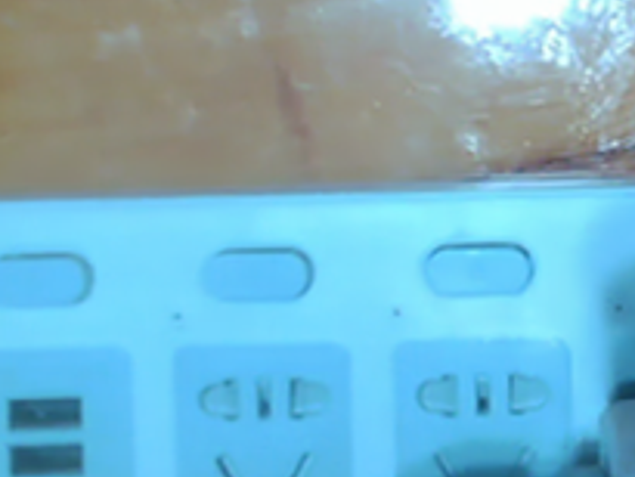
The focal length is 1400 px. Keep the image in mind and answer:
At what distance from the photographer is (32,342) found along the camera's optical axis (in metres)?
0.28

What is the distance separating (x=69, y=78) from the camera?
306 mm

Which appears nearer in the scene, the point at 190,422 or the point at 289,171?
the point at 190,422

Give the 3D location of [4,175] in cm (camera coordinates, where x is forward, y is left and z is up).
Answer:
(31.0, 6.6, 1.4)

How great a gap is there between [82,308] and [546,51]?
0.11 metres

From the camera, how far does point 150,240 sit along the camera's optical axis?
27.3cm

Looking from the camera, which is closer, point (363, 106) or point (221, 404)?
point (221, 404)

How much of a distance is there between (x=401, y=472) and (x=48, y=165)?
102 mm

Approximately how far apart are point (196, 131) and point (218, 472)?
0.07 m

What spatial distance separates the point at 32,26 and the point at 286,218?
77mm

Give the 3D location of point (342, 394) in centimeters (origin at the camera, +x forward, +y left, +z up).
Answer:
(27.0, -0.5, -3.0)

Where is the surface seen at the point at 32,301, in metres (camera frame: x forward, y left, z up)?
(0.278, 0.053, -0.012)

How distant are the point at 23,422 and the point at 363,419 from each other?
0.07m

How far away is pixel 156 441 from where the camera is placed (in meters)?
0.28

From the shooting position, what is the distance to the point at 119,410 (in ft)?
0.91

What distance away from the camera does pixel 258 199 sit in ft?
0.89

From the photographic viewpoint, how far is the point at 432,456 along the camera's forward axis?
26.8 cm

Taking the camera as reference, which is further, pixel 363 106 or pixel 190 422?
pixel 363 106

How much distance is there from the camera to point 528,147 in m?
0.29

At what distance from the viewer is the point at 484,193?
26.3cm

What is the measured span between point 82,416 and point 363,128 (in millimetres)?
80
